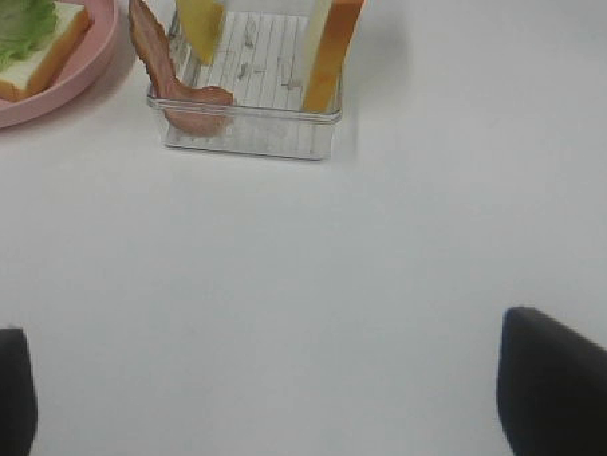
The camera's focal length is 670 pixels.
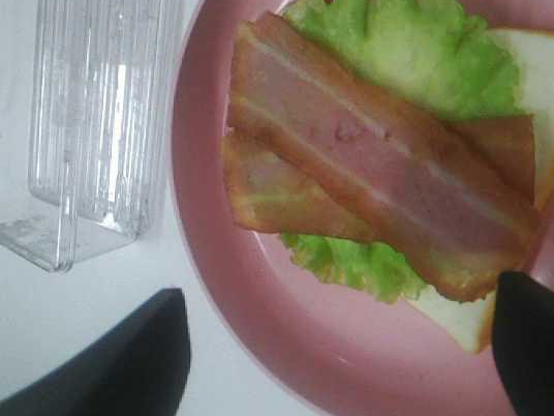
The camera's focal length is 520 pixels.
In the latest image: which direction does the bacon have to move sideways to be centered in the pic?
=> Left
